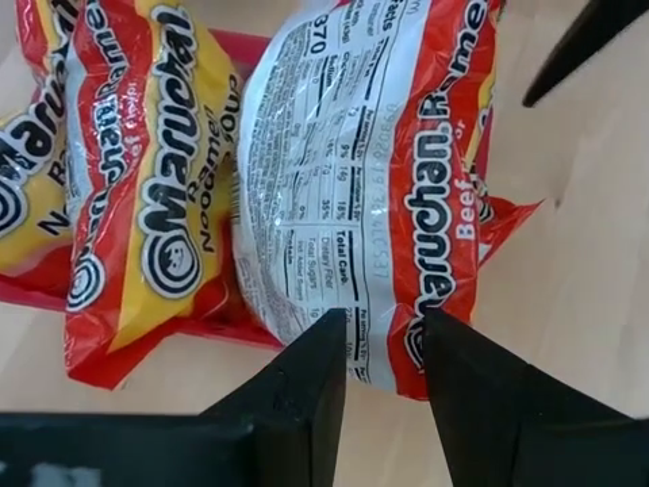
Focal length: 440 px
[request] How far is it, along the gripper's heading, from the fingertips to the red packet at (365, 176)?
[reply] Still 10 millimetres.
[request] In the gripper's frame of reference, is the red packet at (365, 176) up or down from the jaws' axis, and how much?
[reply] Move the gripper 35 millimetres up.
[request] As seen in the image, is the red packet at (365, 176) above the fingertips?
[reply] Yes.
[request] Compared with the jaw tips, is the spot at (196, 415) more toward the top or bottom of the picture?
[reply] The spot at (196, 415) is closer to the bottom edge than the jaw tips.
